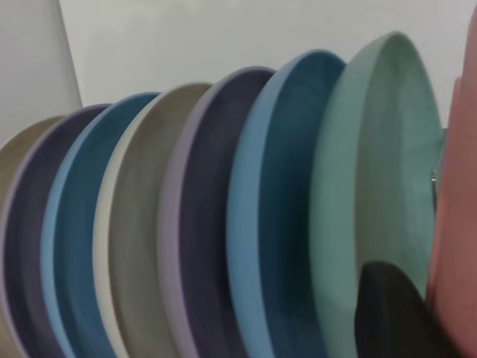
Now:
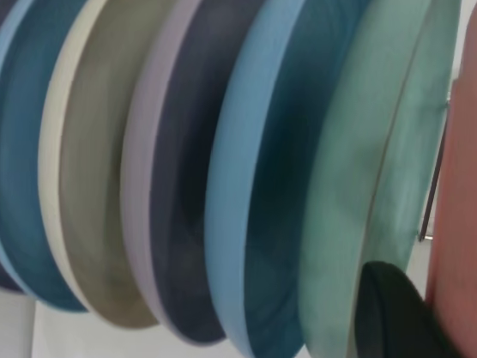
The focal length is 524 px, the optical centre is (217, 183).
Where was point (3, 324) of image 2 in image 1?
out of view
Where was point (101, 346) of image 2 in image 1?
out of view
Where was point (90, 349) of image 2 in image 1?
out of view
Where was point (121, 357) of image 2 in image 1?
out of view
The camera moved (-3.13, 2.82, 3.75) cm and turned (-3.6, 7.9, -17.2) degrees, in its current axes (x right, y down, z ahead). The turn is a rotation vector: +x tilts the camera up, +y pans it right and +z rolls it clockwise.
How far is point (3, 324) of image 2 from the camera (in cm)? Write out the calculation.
Same point in image 1: out of view, so can't triangulate
Depth: about 60.2 cm
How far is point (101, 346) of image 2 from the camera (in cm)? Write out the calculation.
Same point in image 1: out of view, so can't triangulate
Depth: about 51.7 cm
